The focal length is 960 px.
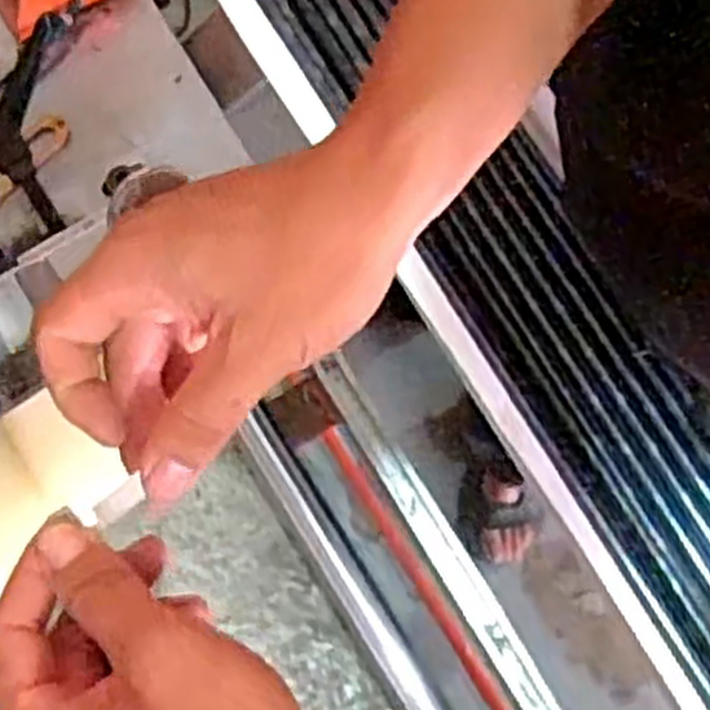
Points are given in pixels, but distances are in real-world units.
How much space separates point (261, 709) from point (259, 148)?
51.1cm

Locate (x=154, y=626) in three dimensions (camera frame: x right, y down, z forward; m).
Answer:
(-0.063, 0.082, 0.301)

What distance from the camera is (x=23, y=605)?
13.00 inches

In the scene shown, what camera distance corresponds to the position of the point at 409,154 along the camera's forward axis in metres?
0.310

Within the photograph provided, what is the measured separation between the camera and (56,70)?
56.8 centimetres

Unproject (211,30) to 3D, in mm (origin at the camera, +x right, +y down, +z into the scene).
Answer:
(-113, -256, 722)

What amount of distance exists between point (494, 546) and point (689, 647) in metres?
0.854

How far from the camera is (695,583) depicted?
65.4cm

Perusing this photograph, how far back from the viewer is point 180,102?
59.2 centimetres

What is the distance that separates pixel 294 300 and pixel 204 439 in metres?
0.054

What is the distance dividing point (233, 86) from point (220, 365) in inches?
18.78

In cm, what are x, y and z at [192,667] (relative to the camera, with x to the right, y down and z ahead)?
(-5.0, 9.1, 29.3)

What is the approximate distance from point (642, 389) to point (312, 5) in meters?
0.321

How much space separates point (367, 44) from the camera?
2.010 feet

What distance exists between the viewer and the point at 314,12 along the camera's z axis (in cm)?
60.2

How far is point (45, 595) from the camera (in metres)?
0.335

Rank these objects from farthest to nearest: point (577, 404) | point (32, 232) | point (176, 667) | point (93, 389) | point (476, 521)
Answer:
1. point (476, 521)
2. point (577, 404)
3. point (32, 232)
4. point (93, 389)
5. point (176, 667)

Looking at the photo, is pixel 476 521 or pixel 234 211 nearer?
pixel 234 211

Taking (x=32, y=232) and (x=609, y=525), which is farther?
(x=609, y=525)

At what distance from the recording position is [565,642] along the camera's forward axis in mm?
1534

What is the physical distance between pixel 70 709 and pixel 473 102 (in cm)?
23.4

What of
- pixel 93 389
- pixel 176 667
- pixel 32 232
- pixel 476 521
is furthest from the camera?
pixel 476 521
